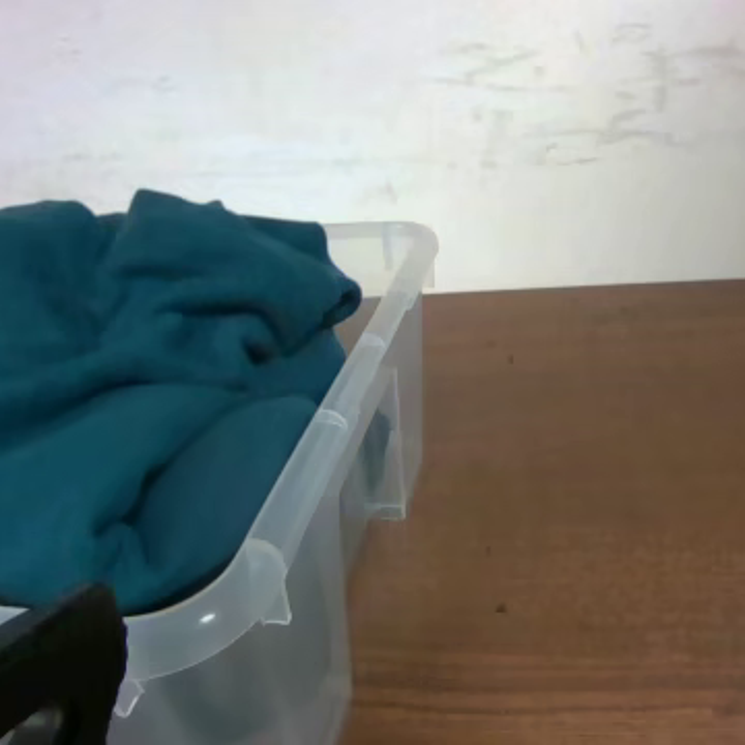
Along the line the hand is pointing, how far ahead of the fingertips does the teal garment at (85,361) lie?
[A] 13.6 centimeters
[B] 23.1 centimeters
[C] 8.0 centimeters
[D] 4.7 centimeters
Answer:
A
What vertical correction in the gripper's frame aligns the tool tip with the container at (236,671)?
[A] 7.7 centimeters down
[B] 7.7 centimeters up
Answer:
A
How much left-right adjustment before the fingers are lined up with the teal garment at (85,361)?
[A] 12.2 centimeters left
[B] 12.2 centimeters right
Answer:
A
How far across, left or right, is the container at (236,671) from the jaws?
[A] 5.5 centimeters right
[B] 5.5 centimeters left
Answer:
B
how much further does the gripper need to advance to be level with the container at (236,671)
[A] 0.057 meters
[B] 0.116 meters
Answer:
A
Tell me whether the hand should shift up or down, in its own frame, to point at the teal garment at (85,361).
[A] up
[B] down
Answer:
B
